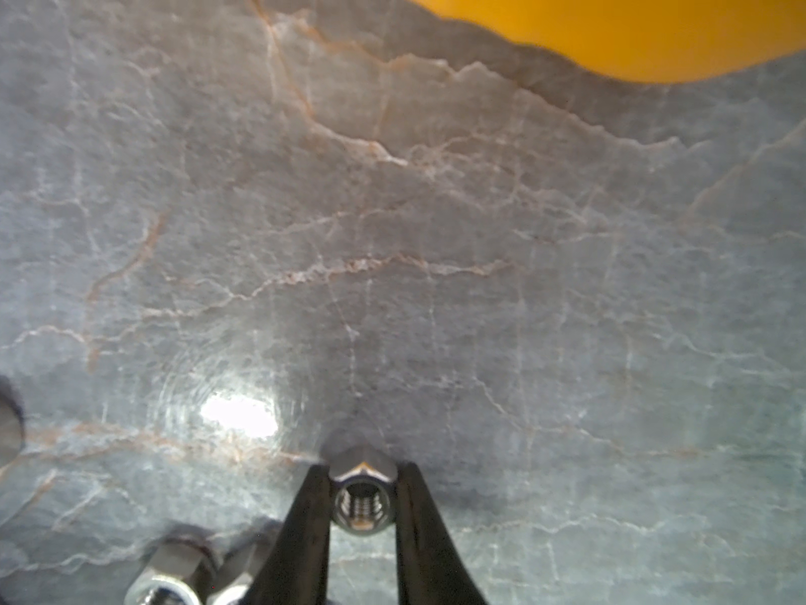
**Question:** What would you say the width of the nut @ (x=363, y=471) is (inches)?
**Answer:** 0.6in

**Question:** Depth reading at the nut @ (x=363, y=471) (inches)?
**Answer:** 3.5in

